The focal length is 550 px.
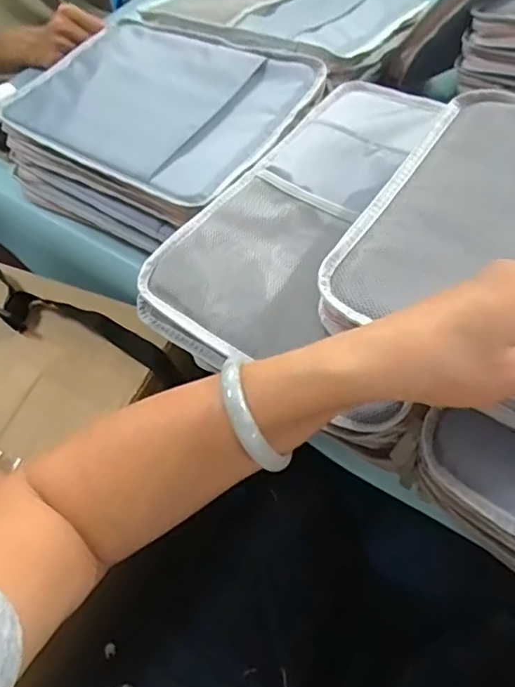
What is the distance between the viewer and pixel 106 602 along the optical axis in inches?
22.04

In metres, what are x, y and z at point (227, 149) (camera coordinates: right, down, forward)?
(-0.028, -0.186, 0.526)

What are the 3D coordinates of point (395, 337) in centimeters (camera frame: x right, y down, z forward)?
(6.4, -0.3, 25.9)

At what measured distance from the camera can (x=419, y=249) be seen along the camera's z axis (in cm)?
36.0

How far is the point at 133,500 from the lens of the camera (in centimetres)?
29.5

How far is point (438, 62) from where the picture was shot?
0.583 meters

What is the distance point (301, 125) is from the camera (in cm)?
50.4

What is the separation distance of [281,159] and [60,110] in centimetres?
26.8

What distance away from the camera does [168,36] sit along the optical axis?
0.626 metres

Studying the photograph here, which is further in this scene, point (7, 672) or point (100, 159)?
point (100, 159)

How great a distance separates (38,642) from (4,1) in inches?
40.04

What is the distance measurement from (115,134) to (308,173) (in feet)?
0.677

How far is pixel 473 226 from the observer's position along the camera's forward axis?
14.21 inches

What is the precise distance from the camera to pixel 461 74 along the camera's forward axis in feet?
1.876

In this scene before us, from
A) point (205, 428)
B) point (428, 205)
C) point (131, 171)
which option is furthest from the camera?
point (131, 171)

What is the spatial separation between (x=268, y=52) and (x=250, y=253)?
28.9 cm

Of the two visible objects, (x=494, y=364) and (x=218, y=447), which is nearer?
(x=494, y=364)

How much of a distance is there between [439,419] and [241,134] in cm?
34.6

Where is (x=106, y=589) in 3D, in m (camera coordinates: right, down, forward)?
(-0.153, 0.248, 0.564)

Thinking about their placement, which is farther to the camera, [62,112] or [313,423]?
[62,112]

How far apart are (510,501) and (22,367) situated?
46.5cm

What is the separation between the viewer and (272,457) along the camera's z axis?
0.992ft

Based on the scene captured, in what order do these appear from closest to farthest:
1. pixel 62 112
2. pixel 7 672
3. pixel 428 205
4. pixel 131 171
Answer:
pixel 7 672 < pixel 428 205 < pixel 131 171 < pixel 62 112
